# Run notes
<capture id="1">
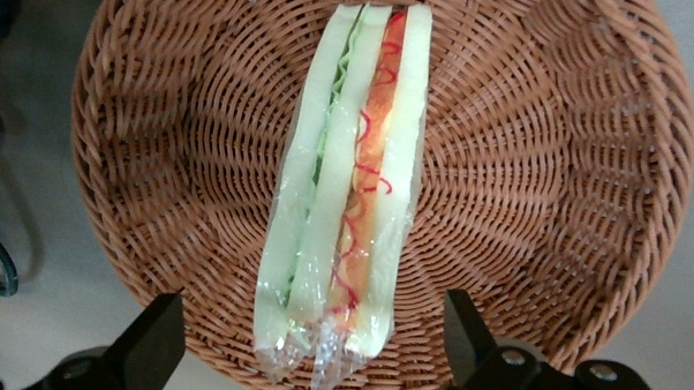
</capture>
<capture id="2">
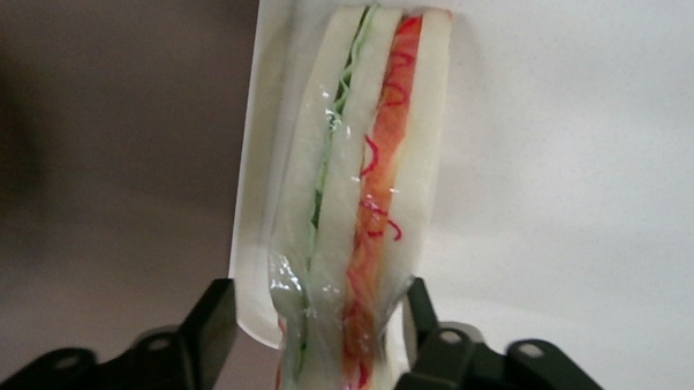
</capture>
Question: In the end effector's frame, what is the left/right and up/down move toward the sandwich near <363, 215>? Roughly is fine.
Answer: right 9 mm / up 33 mm

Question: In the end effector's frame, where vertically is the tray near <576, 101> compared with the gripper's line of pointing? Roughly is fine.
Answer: up 69 mm

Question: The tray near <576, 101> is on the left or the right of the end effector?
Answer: right

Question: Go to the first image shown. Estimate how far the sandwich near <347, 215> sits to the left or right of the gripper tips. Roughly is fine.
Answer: right 3 mm

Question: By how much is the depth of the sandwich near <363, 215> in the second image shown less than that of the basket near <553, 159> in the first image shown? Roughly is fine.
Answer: 94 mm

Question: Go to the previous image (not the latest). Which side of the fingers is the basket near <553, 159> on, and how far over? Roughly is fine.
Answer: right 112 mm

